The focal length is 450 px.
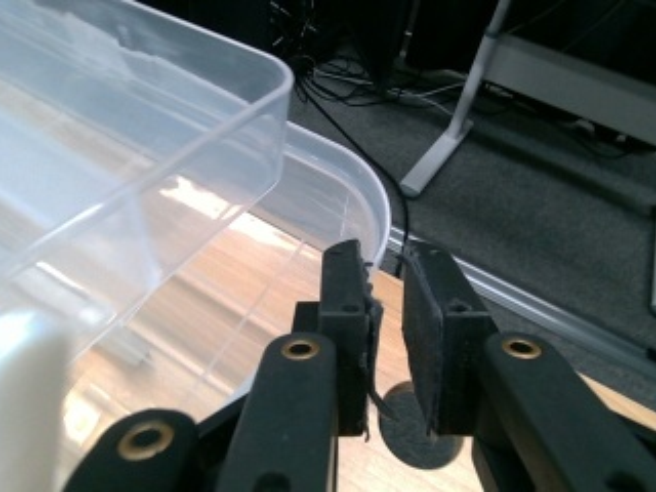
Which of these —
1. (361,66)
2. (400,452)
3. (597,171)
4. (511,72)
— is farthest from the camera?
(361,66)

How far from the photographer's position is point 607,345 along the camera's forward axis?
1086 mm

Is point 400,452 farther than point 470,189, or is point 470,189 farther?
point 470,189

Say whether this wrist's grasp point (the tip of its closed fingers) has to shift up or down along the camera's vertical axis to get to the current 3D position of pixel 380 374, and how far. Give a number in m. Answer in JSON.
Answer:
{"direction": "down", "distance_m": 0.069}

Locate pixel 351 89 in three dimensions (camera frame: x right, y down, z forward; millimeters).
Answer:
(92, -606, 1719)

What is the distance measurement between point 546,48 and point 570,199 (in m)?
0.49

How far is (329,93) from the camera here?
1.68 meters

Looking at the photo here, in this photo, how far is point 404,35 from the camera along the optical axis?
5.778 feet

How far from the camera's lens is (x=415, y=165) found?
4.803 ft

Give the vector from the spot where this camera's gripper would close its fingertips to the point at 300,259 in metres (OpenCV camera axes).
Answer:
(-0.032, 0.003, 0.195)

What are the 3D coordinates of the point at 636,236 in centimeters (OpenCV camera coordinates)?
(97.3, -2.9, 135.9)

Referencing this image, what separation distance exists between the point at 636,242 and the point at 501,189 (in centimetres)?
44.0

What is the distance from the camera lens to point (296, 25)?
1.60m

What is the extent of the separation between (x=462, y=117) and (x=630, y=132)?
0.50 metres

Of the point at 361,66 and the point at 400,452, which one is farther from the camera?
the point at 361,66

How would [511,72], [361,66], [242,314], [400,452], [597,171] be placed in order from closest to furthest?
[400,452] < [242,314] < [511,72] < [597,171] < [361,66]

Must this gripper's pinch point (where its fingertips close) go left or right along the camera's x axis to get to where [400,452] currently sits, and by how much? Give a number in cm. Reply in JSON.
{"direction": "right", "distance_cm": 2.6}

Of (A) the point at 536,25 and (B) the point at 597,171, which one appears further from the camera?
(B) the point at 597,171

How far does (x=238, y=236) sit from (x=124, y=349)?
10.3cm

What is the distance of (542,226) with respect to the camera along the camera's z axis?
134.4cm

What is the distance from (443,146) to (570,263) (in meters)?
0.55

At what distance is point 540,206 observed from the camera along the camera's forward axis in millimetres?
1405

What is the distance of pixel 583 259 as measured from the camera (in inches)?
50.14

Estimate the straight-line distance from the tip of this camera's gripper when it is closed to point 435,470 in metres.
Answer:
0.17

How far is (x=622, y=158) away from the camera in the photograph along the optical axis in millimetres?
1635

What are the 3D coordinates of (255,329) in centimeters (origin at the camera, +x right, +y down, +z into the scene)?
(-4.3, 5.0, 27.0)

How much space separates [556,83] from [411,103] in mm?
555
